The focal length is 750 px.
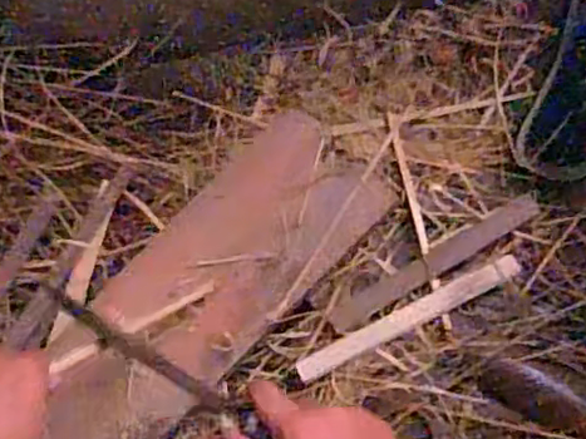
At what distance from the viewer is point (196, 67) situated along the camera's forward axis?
754 millimetres

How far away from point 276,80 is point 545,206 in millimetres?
288

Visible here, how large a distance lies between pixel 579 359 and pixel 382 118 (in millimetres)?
286

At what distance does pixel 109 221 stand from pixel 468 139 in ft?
1.155

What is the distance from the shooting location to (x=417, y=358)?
65.8 centimetres

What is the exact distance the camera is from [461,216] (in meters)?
0.712

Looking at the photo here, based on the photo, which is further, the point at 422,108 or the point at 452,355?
the point at 422,108

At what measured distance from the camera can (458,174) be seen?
72.4 centimetres

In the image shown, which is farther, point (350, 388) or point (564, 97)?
point (564, 97)

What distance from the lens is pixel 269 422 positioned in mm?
505

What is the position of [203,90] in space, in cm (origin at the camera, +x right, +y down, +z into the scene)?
(-8.9, -12.9, 75.3)

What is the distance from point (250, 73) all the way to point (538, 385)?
405 millimetres

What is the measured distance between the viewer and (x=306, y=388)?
650 millimetres

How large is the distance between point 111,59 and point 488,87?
1.218 ft

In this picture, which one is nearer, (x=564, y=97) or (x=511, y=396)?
(x=511, y=396)

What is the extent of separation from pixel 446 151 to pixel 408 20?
142mm

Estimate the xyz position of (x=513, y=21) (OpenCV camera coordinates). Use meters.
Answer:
(0.218, -0.195, 0.746)

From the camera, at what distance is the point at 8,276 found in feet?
2.197

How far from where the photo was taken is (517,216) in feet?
2.290

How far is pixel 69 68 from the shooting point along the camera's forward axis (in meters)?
0.710

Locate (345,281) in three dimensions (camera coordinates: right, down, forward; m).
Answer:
(0.047, 0.056, 0.678)
